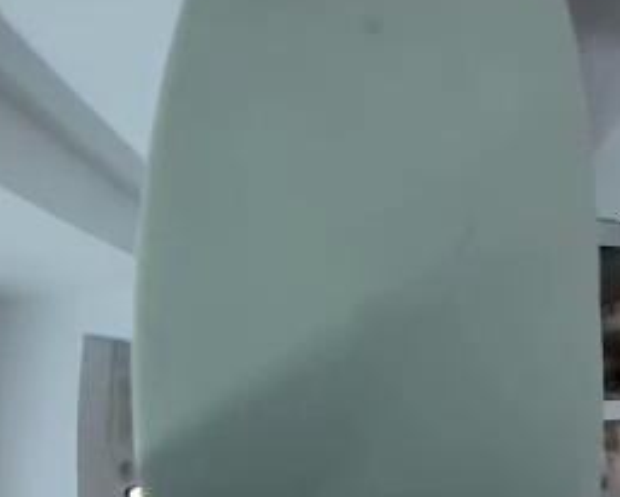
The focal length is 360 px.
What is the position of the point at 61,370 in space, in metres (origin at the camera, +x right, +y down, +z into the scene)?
(-1.170, 0.513, 1.497)

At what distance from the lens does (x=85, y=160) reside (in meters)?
0.81

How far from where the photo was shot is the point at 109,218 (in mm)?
910

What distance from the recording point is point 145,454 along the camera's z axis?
77 mm

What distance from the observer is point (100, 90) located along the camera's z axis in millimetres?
671

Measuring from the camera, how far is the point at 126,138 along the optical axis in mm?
829

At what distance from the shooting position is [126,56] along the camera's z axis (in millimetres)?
584

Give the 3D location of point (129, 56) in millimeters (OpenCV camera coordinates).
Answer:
(-308, -330, 585)

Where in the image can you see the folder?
(367, 310)

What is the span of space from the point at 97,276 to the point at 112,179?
753 mm

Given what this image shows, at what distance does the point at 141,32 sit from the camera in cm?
53.6

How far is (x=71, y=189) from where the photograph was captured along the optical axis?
2.555ft
